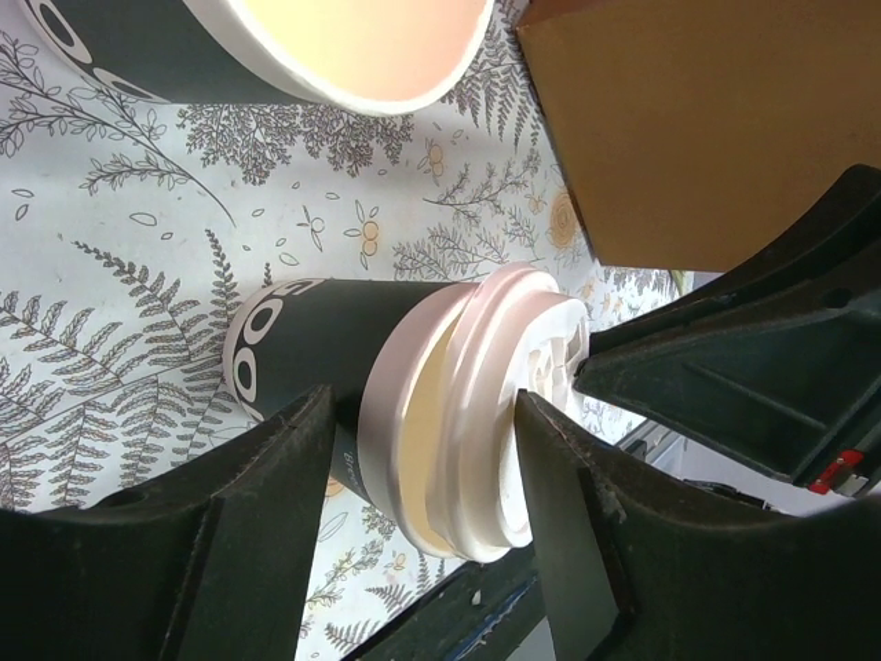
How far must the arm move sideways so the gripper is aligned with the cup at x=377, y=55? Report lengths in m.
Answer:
Maybe 0.010 m to the left.
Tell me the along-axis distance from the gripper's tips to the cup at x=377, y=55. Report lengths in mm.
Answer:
38 mm.
